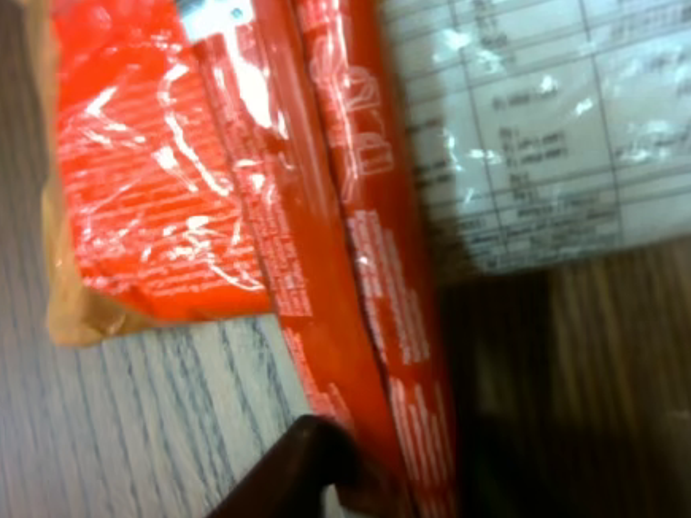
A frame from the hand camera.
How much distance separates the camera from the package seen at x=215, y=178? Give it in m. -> 0.088 m
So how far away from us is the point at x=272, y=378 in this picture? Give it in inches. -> 4.6 in
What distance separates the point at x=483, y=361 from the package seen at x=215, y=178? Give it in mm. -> 59 mm
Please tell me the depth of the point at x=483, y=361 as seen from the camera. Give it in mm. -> 98 mm
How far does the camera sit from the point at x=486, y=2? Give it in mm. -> 69 mm
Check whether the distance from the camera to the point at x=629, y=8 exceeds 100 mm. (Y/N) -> N
